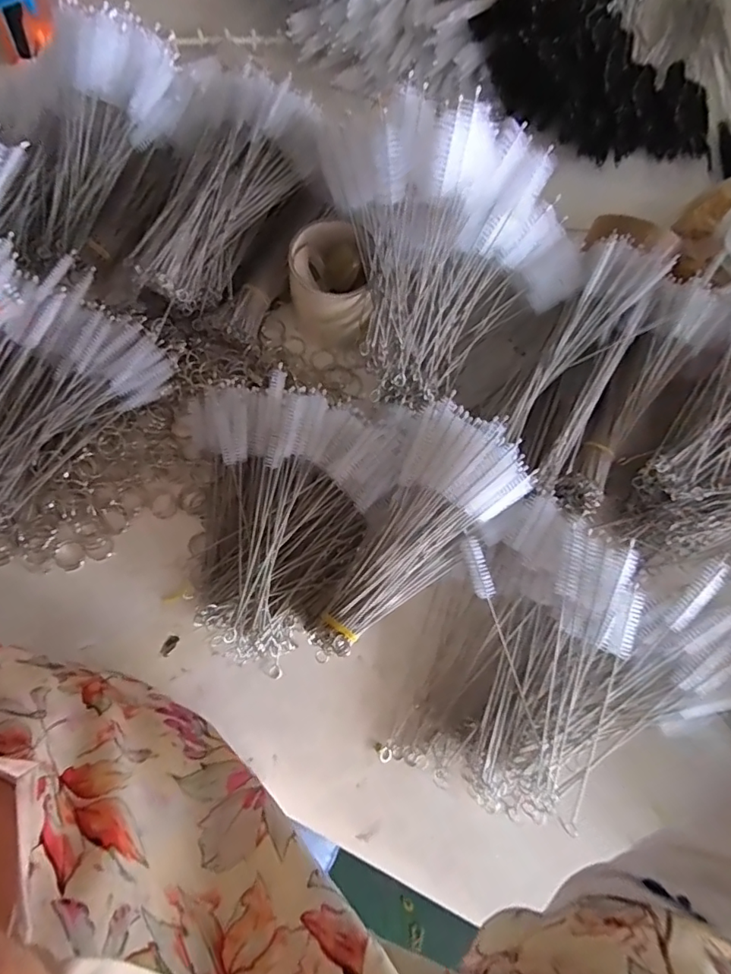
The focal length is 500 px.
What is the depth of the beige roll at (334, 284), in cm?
47.3
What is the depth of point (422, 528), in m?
0.355
